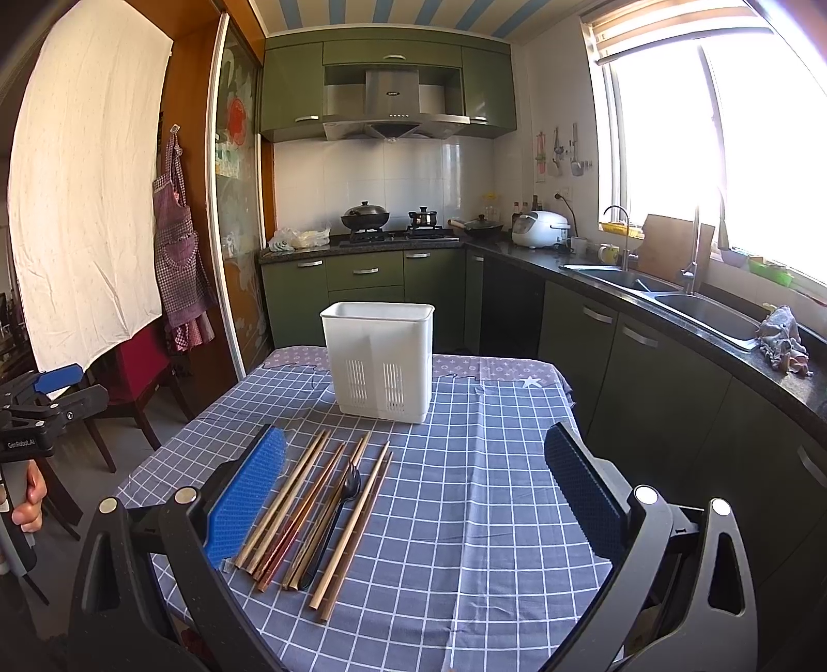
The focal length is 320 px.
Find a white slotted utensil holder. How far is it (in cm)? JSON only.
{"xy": [380, 359], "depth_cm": 40.3}
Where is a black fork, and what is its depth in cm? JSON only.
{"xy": [337, 512], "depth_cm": 29.1}
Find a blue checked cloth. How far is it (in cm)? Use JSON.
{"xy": [491, 490], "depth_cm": 31.7}
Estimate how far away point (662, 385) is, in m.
0.594
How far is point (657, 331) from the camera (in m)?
0.605
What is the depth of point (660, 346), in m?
0.596
